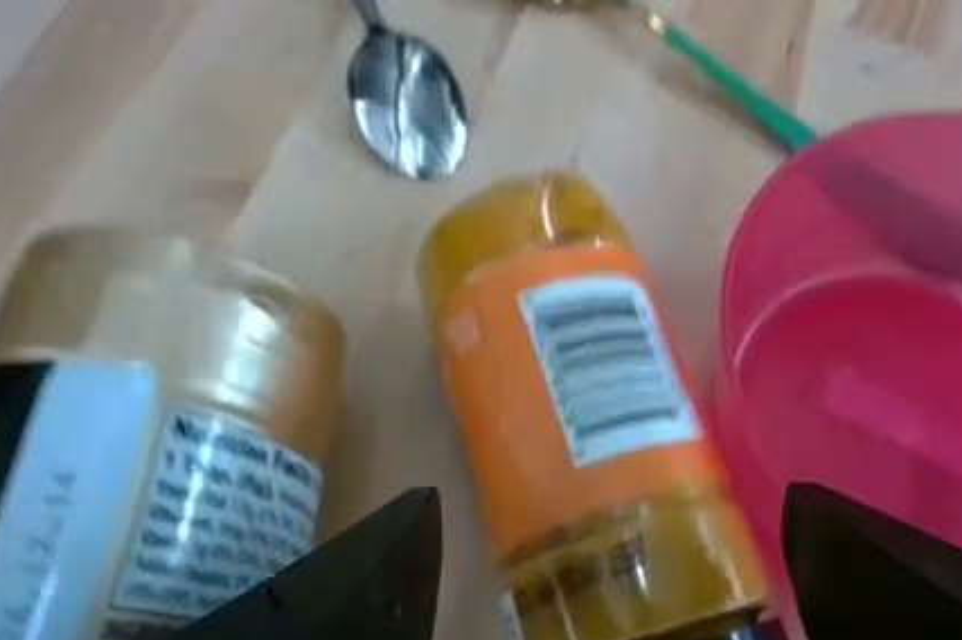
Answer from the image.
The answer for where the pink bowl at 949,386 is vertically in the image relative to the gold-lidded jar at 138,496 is up.
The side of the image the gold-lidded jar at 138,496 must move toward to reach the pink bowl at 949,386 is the right.
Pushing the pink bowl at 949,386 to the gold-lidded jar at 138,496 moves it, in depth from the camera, closer
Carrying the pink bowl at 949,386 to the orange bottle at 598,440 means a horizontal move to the left in the frame.
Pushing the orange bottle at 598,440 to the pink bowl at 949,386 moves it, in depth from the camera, farther
